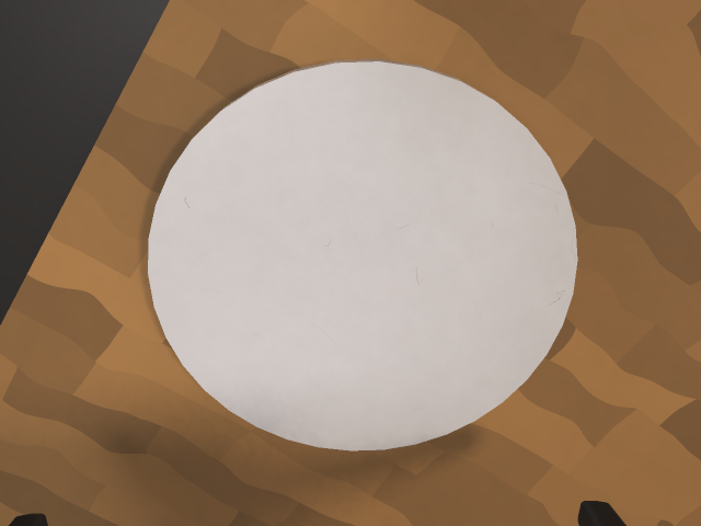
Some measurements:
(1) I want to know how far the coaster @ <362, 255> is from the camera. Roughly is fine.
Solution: 127 millimeters.
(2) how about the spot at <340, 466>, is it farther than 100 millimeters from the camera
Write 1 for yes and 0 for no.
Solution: 1
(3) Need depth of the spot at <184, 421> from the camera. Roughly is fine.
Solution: 149 millimeters.
